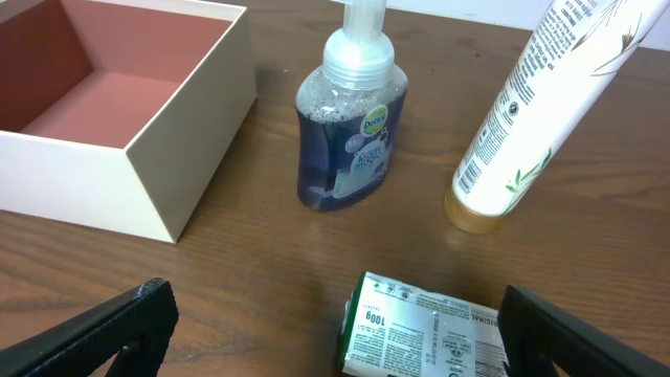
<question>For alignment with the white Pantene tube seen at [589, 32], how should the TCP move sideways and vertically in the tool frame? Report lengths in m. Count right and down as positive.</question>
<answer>(0.113, -0.071)</answer>
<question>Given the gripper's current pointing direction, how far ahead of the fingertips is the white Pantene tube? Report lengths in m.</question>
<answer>0.092</answer>
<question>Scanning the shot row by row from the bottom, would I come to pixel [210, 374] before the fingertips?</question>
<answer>yes</answer>
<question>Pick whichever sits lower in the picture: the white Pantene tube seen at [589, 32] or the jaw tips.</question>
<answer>the jaw tips</answer>
